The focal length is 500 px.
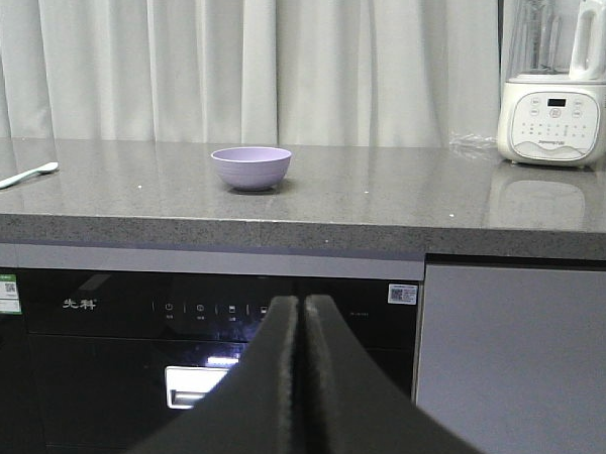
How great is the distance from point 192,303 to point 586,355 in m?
0.568

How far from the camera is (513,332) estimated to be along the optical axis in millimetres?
721

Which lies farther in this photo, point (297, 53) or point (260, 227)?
point (297, 53)

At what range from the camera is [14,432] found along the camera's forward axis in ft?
2.853

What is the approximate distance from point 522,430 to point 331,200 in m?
0.448

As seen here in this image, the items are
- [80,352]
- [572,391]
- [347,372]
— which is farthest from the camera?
[80,352]

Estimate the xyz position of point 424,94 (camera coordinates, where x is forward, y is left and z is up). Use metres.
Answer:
(1.225, -0.298, 0.326)

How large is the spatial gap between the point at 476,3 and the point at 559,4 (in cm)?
21.0

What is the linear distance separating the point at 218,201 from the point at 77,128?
0.767 meters

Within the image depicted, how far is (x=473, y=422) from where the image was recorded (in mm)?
776

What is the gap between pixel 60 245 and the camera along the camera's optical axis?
0.727 meters

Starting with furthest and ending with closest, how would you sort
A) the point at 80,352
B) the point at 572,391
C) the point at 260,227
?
the point at 80,352, the point at 572,391, the point at 260,227

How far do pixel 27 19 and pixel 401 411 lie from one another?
4.836 feet

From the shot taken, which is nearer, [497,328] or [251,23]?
[497,328]

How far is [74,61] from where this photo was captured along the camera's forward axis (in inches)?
50.42

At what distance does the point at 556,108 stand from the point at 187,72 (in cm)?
85.2

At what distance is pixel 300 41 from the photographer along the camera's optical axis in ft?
4.054

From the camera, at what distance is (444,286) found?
0.707 metres

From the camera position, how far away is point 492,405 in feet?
2.503

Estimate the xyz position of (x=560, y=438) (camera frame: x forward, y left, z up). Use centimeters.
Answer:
(77.2, -38.5, -31.7)

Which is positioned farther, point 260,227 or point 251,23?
point 251,23

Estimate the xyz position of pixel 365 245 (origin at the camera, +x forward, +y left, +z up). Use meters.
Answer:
(0.680, -0.084, -0.025)

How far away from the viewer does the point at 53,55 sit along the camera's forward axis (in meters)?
1.271
